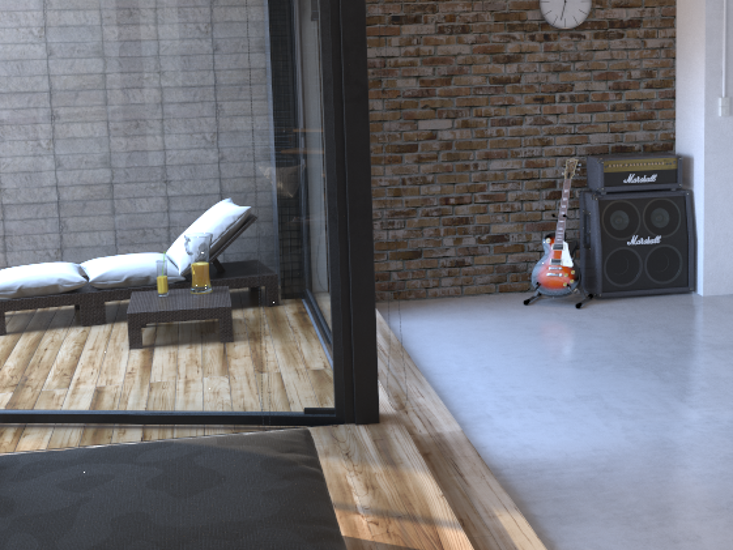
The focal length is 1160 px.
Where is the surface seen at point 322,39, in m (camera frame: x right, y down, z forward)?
(-0.17, -0.92, 4.49)

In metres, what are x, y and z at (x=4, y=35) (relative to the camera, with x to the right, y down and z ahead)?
(-1.46, -0.97, 4.70)

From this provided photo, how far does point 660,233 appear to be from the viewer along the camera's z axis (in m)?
7.70

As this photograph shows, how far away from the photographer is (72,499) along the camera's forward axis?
3.09 metres

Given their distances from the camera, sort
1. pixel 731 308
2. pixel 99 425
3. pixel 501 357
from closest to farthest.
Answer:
pixel 99 425 < pixel 501 357 < pixel 731 308

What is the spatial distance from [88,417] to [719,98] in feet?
15.2

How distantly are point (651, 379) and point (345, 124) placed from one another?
2.35 metres

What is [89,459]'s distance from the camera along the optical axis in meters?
3.39

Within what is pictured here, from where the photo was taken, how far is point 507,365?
6263mm

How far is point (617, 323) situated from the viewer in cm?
707

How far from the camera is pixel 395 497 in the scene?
13.1 ft

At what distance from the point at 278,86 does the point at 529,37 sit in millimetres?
3526

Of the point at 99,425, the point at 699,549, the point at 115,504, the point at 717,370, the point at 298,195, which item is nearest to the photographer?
the point at 115,504

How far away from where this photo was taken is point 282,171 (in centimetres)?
464

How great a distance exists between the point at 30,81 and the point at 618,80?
14.5ft

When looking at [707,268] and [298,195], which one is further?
[707,268]

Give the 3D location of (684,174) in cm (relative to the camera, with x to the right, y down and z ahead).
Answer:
(218, -69, 787)

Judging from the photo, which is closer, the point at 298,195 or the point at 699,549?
the point at 699,549

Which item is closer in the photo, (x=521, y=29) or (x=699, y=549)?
(x=699, y=549)

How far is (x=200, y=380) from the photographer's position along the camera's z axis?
4870 millimetres

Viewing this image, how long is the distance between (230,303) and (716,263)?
162 inches

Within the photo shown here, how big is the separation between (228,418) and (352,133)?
1303 mm

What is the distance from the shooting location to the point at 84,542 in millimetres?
2827
